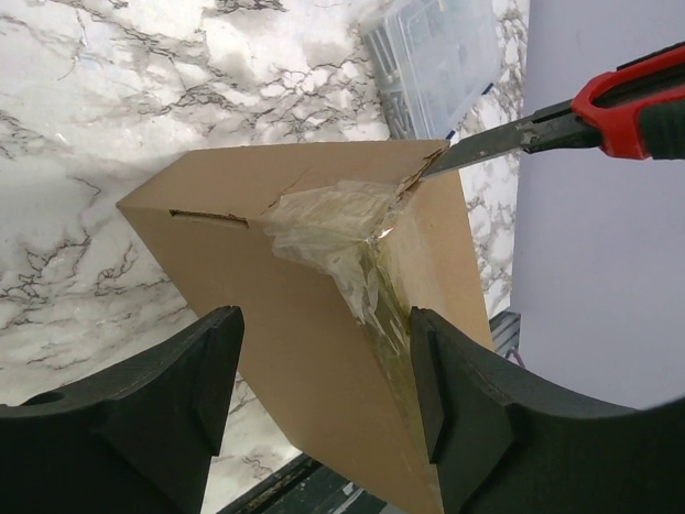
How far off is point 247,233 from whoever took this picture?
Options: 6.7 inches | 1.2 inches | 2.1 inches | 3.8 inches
6.7 inches
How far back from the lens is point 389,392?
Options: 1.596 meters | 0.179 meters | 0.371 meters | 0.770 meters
0.179 meters
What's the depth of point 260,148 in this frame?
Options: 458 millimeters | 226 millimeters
226 millimeters
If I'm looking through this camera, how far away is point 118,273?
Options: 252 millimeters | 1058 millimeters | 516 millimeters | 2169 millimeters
252 millimeters
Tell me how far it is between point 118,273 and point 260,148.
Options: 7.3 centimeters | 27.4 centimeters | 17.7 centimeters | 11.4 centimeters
11.4 centimeters
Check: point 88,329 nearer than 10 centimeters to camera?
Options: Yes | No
No
